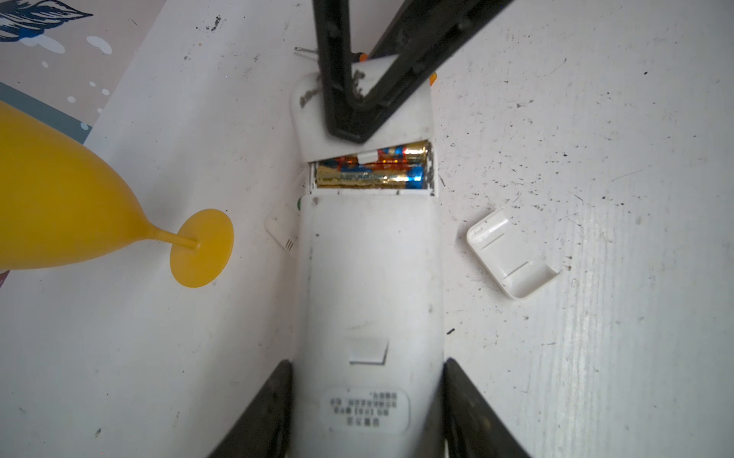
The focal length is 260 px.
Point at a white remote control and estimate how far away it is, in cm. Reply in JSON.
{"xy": [369, 278], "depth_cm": 9.0}
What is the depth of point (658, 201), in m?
0.170
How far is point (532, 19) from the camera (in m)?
0.233
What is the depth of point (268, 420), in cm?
7.0
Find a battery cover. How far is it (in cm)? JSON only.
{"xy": [509, 253], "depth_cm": 18.2}
